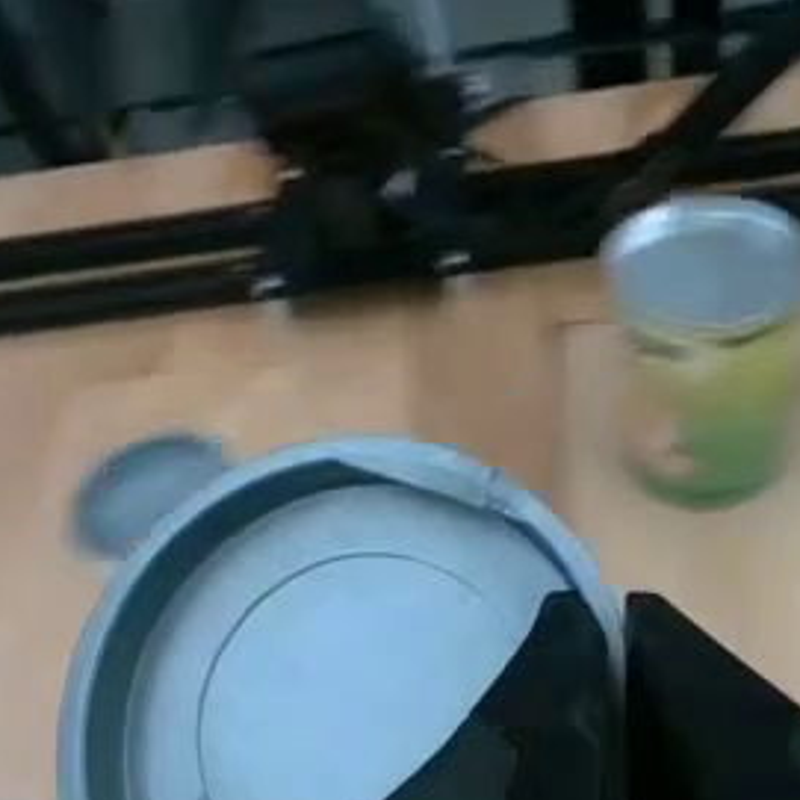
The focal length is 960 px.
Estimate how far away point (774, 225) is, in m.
0.327
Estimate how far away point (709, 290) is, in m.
0.314
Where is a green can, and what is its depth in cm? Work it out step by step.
Pixel: (712, 252)
Endpoints: (707, 196), (707, 506)
Size in the image = 506 - 196 = 310 px
Real size ≈ 11.5 cm
Depth = focal length * real size / size in the image = 960 * 11.5 / 310 = 35.6 cm
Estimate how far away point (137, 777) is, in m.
0.113
